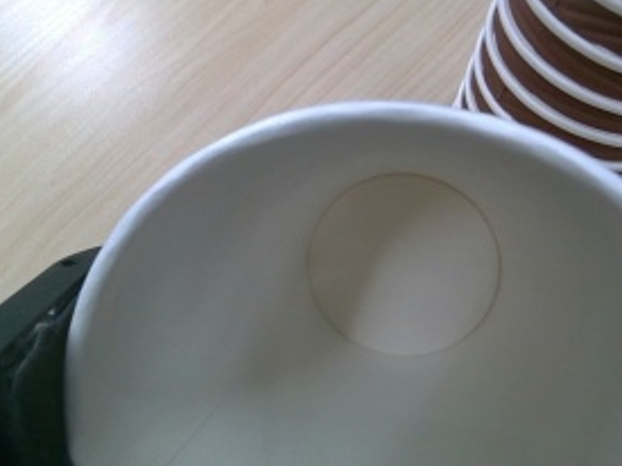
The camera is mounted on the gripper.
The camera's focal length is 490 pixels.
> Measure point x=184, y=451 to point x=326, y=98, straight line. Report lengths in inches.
Around 8.8 inches, point to point.
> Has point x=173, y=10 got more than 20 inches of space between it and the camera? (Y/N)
N
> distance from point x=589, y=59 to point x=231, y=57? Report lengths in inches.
It comes to 7.9 inches.
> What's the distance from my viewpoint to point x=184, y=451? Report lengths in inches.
3.1 inches, roughly.
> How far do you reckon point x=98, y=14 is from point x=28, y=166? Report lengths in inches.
Looks like 4.4 inches.
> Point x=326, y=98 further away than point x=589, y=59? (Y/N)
Y
